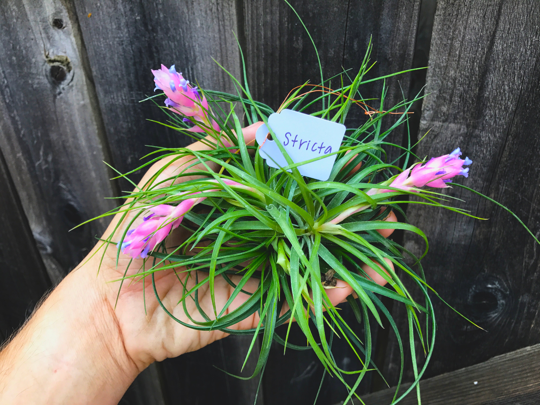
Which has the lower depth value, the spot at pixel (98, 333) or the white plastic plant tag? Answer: The white plastic plant tag.
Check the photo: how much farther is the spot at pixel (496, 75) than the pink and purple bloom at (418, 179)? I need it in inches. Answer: 3.4 inches.
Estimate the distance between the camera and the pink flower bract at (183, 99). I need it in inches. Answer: 9.5 inches.
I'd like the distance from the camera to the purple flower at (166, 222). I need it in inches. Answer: 8.7 inches.
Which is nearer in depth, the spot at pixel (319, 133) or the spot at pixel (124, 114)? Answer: The spot at pixel (319, 133).
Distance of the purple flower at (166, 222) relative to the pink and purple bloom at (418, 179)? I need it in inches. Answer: 5.5 inches.
